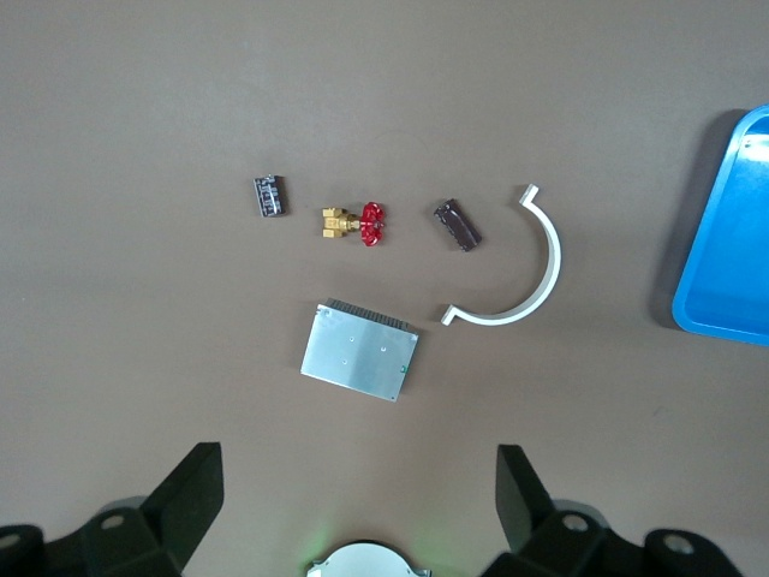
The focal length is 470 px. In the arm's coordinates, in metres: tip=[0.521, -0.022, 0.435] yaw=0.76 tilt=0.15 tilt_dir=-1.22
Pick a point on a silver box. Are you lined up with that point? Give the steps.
Silver box: at (358, 348)
Spot straight below the gripper: (401, 263)
Offset right in the image ≈ -0.055 m
Offset up in the image ≈ -0.101 m
Image right, in the arm's axes = (cos(yaw), sin(yaw)) = (cos(0.76), sin(0.76)) = (0.725, 0.689)
Image up, in the arm's axes = (-sin(yaw), cos(yaw)) = (-0.689, 0.725)
Move = offset right × image right + offset up × image up = -0.055 × (0.725, 0.689) + (-0.101) × (-0.689, 0.725) = (0.030, -0.111) m
Goal = tip + move = (0.521, -0.022) + (0.030, -0.111) = (0.551, -0.133) m
Distance to move = √(0.030² + (-0.111)²) = 0.115 m
Lined up (within 0.02 m)? 0.115 ≥ 0.02, so no
